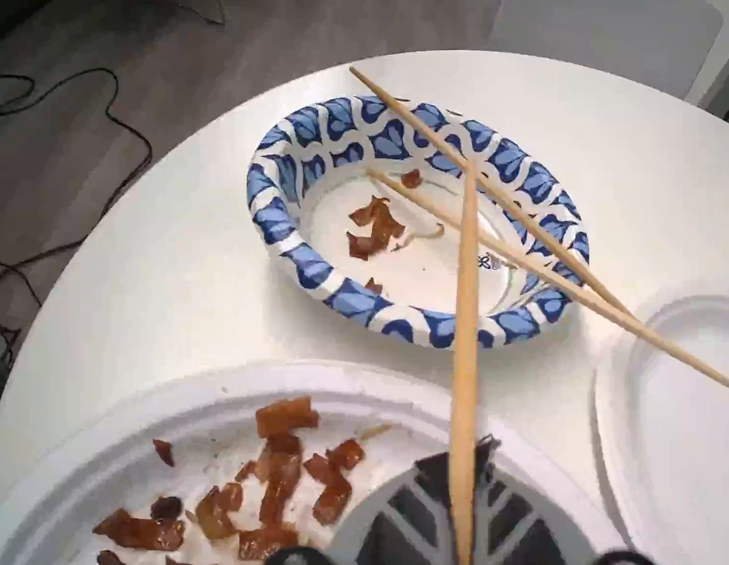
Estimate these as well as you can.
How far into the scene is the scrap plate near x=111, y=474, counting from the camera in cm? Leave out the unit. 16.5
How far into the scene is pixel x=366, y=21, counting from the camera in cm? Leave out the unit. 231.1
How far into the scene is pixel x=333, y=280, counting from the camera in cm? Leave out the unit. 20.0
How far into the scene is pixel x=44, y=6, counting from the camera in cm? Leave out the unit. 207.3
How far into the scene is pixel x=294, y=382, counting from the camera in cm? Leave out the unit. 19.3
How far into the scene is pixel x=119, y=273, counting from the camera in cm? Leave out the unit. 24.4
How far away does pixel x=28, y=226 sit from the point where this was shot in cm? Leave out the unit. 125.5
